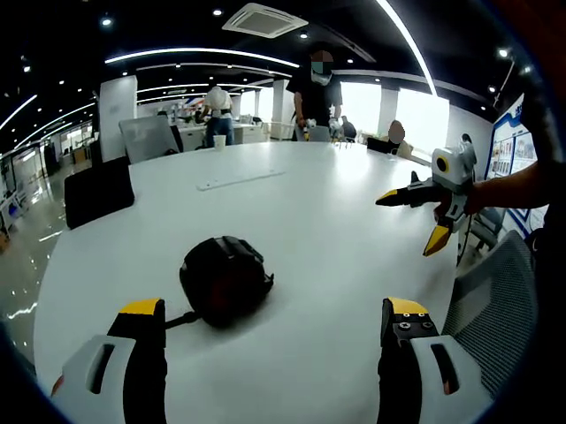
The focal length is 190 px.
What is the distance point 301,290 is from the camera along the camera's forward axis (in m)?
0.22

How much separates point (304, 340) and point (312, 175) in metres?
0.56

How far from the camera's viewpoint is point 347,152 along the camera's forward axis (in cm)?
120.3

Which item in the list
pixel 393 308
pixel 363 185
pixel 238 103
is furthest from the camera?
pixel 238 103

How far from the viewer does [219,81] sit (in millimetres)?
4778

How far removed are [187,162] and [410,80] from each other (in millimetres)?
5649

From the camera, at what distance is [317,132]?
57.18 inches

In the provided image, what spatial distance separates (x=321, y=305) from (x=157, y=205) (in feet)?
1.38

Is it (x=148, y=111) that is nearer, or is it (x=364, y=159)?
(x=364, y=159)

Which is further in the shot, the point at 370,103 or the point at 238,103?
the point at 238,103

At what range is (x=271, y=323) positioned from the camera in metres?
0.18

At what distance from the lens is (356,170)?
0.78 meters

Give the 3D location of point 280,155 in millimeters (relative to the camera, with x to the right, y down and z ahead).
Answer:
(6, -301, 905)

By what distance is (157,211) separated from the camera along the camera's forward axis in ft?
1.19

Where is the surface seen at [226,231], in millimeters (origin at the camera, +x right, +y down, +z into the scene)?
(-94, 30, 322)

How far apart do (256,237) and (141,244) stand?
216 mm

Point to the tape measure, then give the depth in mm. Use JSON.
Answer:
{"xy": [225, 278], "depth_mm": 149}

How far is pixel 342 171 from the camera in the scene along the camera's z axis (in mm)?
722
